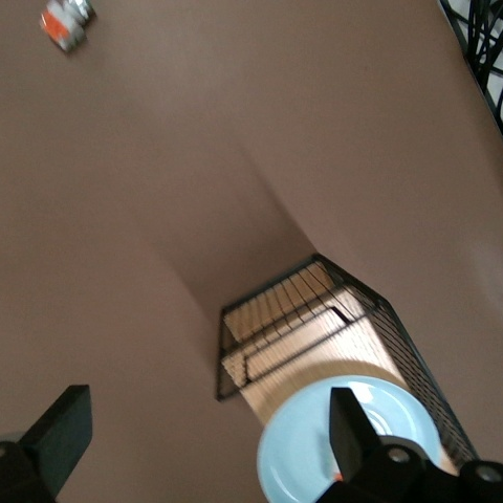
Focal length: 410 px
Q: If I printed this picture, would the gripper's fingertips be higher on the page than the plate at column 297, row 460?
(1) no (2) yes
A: (2)
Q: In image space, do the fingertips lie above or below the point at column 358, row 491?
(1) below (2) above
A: (2)
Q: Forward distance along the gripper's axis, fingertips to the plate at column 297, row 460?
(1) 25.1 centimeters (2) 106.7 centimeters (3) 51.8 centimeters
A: (1)
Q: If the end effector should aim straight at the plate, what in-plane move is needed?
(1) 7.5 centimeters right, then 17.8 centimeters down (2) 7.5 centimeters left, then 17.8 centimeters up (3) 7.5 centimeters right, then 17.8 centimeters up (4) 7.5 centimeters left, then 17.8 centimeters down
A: (1)
